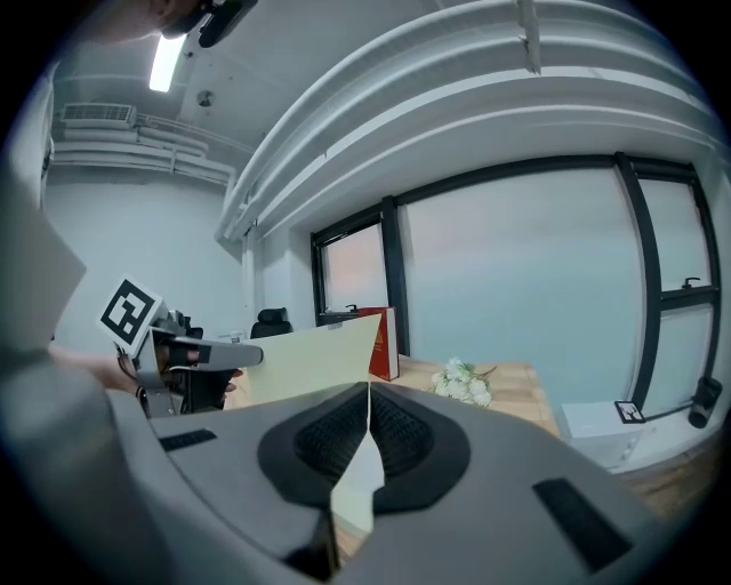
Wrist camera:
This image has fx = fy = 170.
Prompt: Of pixel column 416, row 184 and pixel column 519, row 323, which sits deeper in the scene?
Response: pixel column 416, row 184

Prompt: What's the depth to pixel column 399, row 161, in inches?
Response: 33.5 inches from the camera.

Prompt: From this vantage point, how far off is pixel column 272, row 242, in inches?
Response: I'd say 71.1 inches.

Prompt: Depth order question: does pixel column 428, row 349 come after pixel column 462, row 294 going away from the camera? Yes or no?
Response: yes

Prompt: Find the depth of pixel column 370, row 194. [inches]
Response: 45.3 inches.

